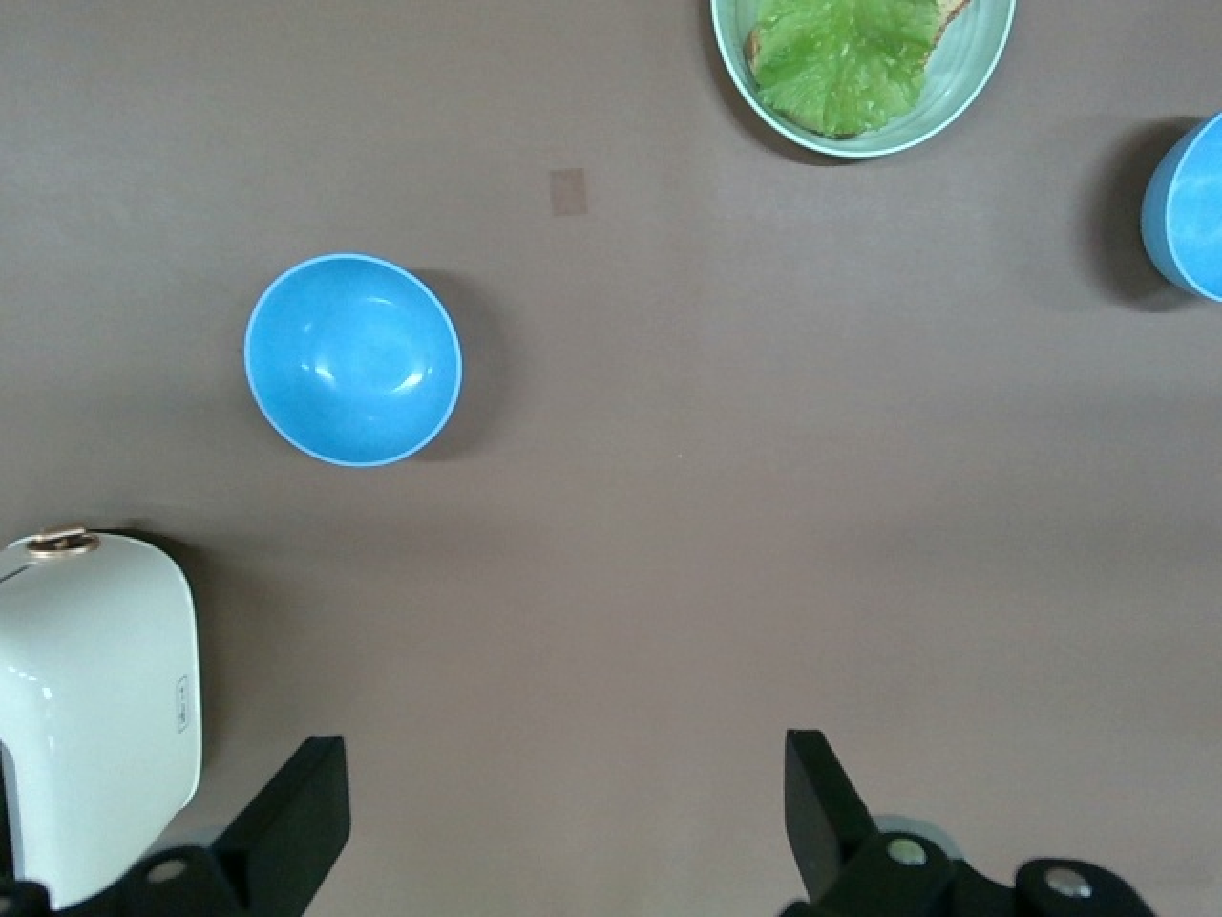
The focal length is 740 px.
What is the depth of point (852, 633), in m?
0.596
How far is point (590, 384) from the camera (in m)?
0.540
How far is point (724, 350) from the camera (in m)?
0.540
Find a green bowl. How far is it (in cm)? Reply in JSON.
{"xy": [965, 58], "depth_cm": 49.9}
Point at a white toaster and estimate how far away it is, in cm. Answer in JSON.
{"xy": [100, 650], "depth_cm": 44.2}
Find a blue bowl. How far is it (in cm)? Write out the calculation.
Pixel: (354, 358)
Edges: (353, 255), (353, 465)
Apparent size = 465 - 255 = 210 px
True size ≈ 13.6 cm
Distance from the camera = focal length * true size / apparent size = 740 * 13.6 / 210 = 47.9 cm
